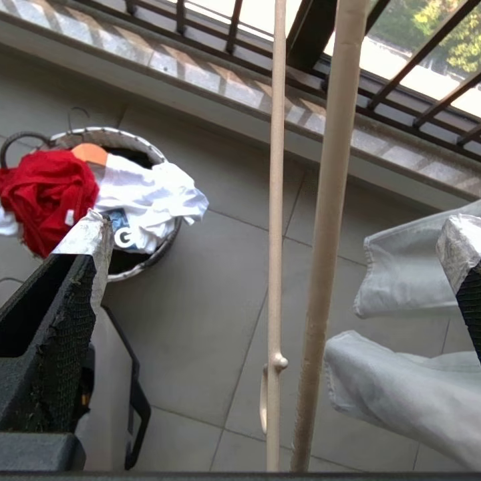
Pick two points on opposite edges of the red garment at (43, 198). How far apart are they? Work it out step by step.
Actual size ≈ 17.7 cm
Edges: (15, 217), (90, 170)
Size in pixels = √((90 - 15)² + (217 - 170)²) = 89 px
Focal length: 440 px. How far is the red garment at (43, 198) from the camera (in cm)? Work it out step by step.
Depth = focal length · actual size / size in pixels = 440 · 17.7 / 89 = 87.5 cm
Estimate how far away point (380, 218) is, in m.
1.364
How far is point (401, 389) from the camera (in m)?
0.555
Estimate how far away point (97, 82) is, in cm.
129.6
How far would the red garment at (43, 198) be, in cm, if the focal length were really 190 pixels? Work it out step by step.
Depth = focal length · actual size / size in pixels = 190 · 17.7 / 89 = 37.8 cm
